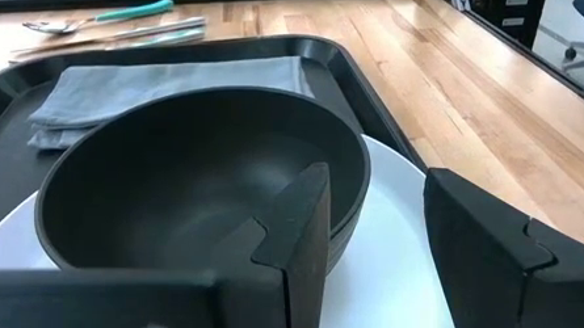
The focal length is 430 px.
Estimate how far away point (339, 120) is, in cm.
24.3
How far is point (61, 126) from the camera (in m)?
0.362
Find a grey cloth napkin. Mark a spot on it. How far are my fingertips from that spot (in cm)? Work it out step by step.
Where the fingertips would meet: at (379, 181), depth ≈ 11.0 cm
Grey cloth napkin: at (97, 91), depth ≈ 40.6 cm
Forward = object depth − fingertip depth = 40.6 − 11.0 = 29.6 cm
Right of the fingertips ≈ -24.3 cm
Down from the fingertips ≈ -3.5 cm
Total distance = √(forward² + right² + down²) = √(29.6² + (-24.3)² + (-3.5)²) = 38.5 cm
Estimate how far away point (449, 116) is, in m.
0.402
